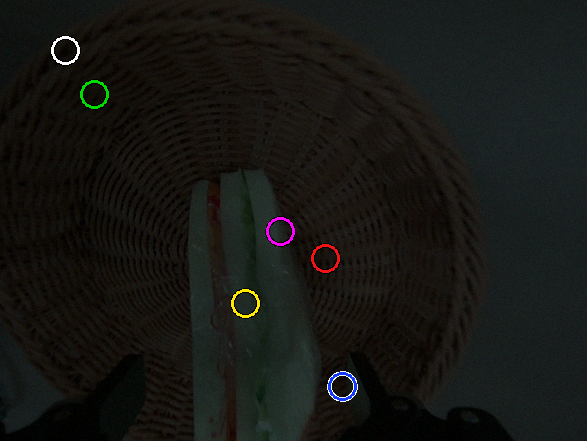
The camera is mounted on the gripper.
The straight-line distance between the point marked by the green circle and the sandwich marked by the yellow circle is fourteen centimetres.
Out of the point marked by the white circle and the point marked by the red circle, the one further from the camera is the point marked by the red circle.
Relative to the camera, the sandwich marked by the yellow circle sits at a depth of nineteen centimetres.
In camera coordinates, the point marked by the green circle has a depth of nineteen centimetres.
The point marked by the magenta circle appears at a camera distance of twenty centimetres.
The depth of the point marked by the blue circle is twenty-five centimetres.
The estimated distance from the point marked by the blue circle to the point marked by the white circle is twenty-six centimetres.
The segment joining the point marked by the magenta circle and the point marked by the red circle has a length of five centimetres.
